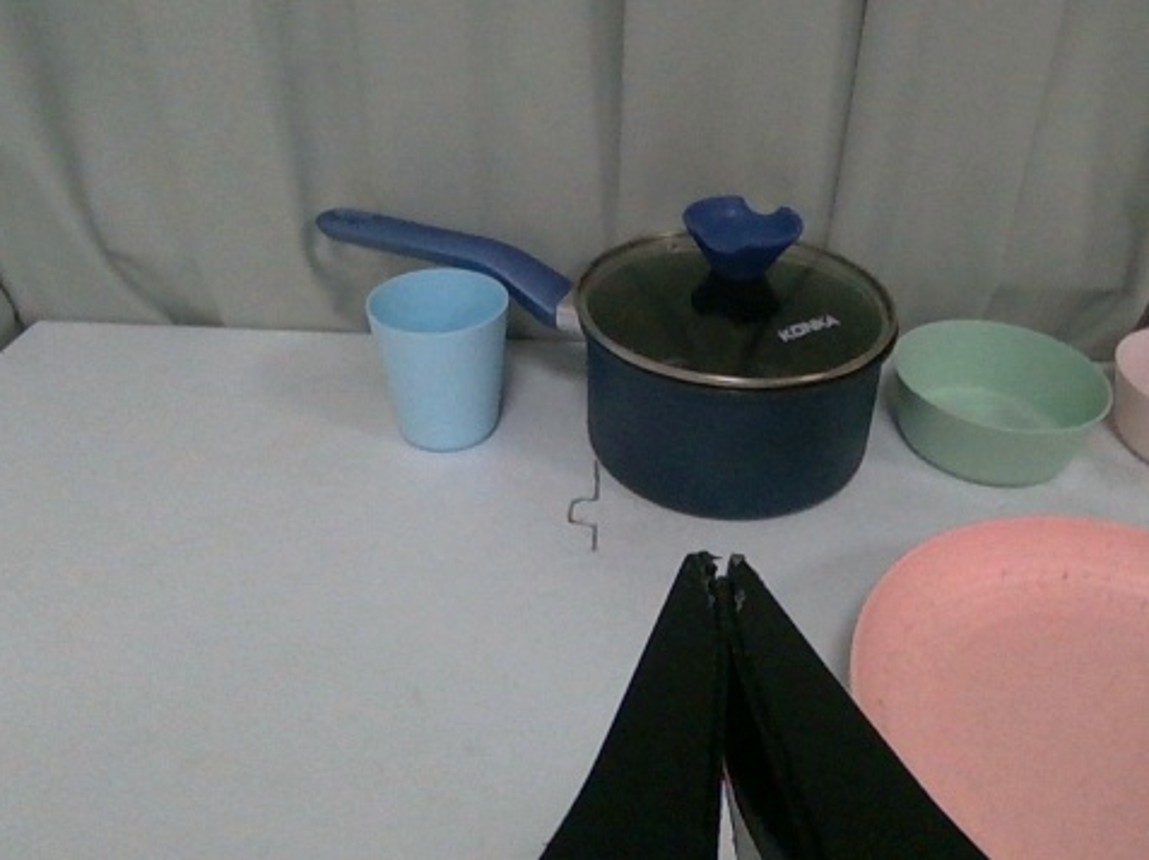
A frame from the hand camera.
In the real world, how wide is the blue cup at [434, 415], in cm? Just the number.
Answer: 6.4
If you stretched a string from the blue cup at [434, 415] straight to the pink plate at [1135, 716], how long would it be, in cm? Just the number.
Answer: 36.2
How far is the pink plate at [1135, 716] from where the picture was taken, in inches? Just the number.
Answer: 15.5
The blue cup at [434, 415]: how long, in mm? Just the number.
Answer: 104
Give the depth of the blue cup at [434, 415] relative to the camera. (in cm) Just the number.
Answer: 53.3
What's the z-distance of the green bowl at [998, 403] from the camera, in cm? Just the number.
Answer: 59.7
